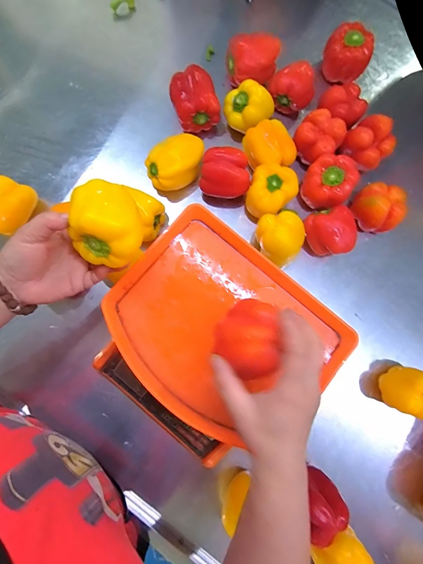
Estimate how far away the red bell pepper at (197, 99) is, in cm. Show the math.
Edge pixels: (186, 67), (207, 131)
Real span ~ 11.8 cm
Span in pixels = sqrt((207 - 186)**2 + (131 - 67)**2) = 67 px
Focal length ~ 290 px
Depth = focal length * real span / span in pixels = 290 * 11.8 / 67 = 51.1 cm
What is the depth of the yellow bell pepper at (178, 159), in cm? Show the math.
Edge pixels: (144, 161), (201, 161)
Real span ~ 9.6 cm
Span in pixels = 201 - 144 = 57 px
Depth = focal length * real span / span in pixels = 290 * 9.6 / 57 = 48.8 cm
